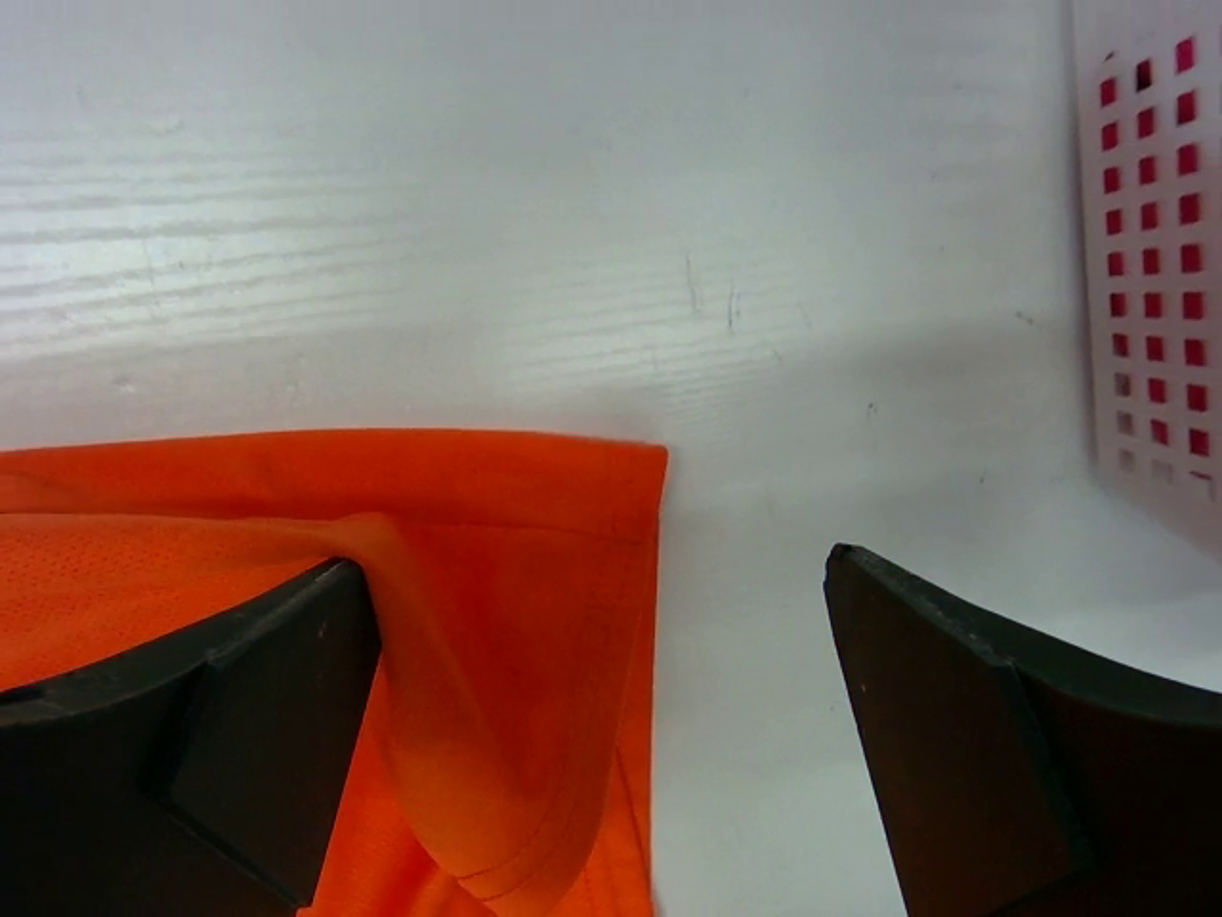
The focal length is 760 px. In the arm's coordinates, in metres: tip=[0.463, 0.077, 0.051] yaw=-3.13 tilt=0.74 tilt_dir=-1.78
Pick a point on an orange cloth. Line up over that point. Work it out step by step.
Orange cloth: at (503, 545)
Going straight down, the gripper lands at: (575, 516)
Offset right in the picture: about -0.018 m
Offset up in the picture: about -0.007 m
Picture right, in the arm's axes = (cos(yaw), sin(yaw)) = (cos(-3.13), sin(-3.13)) = (-1.000, -0.012)
Picture up, in the arm's axes = (-sin(yaw), cos(yaw)) = (0.012, -1.000)
Move = offset right * picture right + offset up * picture up = -0.018 * (-1.000, -0.012) + (-0.007) * (0.012, -1.000) = (0.018, 0.007) m
Target = tip + move = (0.463, 0.077) + (0.018, 0.007) = (0.481, 0.084) m
Length of the move = sqrt(0.018^2 + 0.007^2) = 0.019 m
Already lined up (within 0.02 m)? 0.019 < 0.02, so yes
